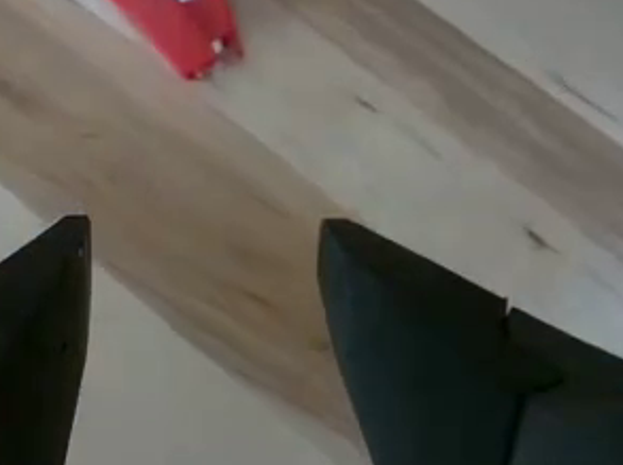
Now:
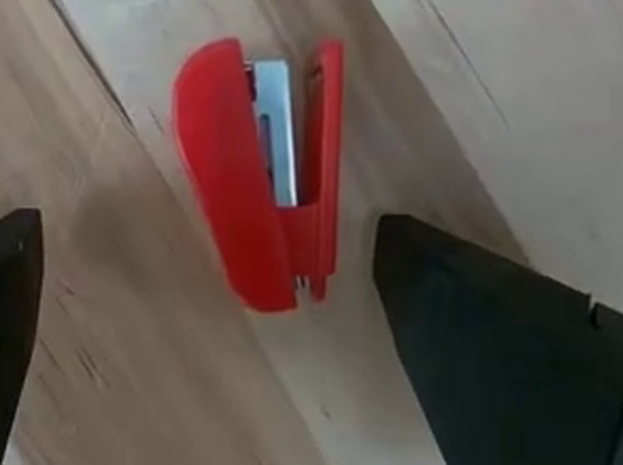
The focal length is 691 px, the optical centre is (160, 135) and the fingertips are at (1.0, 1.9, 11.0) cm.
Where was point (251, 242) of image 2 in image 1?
[173, 30]
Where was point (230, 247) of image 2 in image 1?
[163, 42]
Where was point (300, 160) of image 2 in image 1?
out of view
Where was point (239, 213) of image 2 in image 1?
[159, 18]
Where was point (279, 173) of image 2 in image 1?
out of view
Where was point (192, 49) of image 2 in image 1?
out of view
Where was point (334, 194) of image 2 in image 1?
out of view
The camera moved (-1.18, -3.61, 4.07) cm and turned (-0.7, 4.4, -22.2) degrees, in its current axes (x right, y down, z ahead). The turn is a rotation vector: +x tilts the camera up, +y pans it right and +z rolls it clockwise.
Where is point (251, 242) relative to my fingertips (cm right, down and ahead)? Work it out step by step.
In image 1: (173, 30)
Lens distortion: small
Without the rotation = (173, 30) rotated by (0.7, -4.4, 22.2) degrees = (162, 24)
Disparity in y = 24 − 242 = -218 px
Pixels from centre = 24 − 135 = -111 px
Depth = (focal length × move down − pixels from centre × move ahead) ÷ disparity = (691 × (-3.61) − (-111) × 4.07) ÷ (-218) = (-2494.51 − (-451.77)) ÷ (-218) = -2042.74 ÷ (-218) = 9.4 cm
Right of the camera = (x − centre x) × depth ÷ focal length = (251 − 160) × 9.4 ÷ 691 = 1.2 cm
Down from the camera = (y − centre y) × depth ÷ focal length = (242 − 135) × 9.4 ÷ 691 = 1.5 cm
From the fingertips = (right, down, depth) − fingertips = (1.2, 1.5, 9.4) − (1.0, 1.9, 11.0) = (0.2, -0.4, -1.6) cm
Between the fingers? yes
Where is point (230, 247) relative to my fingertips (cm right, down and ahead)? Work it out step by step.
In image 1: (163, 42)
Lens distortion: small
Without the rotation = (163, 42) rotated by (0.7, -4.4, 22.2) degrees = (148, 31)
Disparity in y = 31 − 247 = -216 px
Pixels from centre = 31 − 135 = -104 px
Depth = (focal length × move down − pixels from centre × move ahead) ÷ disparity = (691 × (-3.61) − (-104) × 4.07) ÷ (-216) = (-2494.51 − (-423.28)) ÷ (-216) = -2071.23 ÷ (-216) = 9.6 cm
Right of the camera = (x − centre x) × depth ÷ focal length = (230 − 160) × 9.6 ÷ 691 = 1.0 cm
Down from the camera = (y − centre y) × depth ÷ focal length = (247 − 135) × 9.6 ÷ 691 = 1.6 cm
From the fingertips = (right, down, depth) − fingertips = (1.0, 1.6, 9.6) − (1.0, 1.9, 11.0) = (0.0, -0.3, -1.4) cm
Between the fingers? yes
